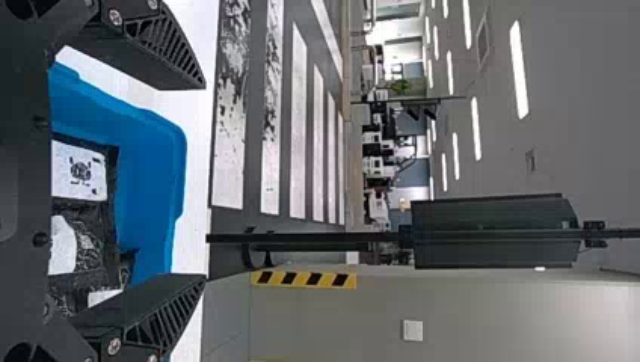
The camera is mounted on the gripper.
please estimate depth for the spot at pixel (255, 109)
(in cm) 264.8cm.
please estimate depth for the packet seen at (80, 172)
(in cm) 34.2cm.
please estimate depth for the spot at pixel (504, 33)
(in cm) 477.3cm.
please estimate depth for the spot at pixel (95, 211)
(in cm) 35.4cm.
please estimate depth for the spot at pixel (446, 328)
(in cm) 208.5cm.
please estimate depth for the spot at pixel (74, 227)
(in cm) 32.3cm.
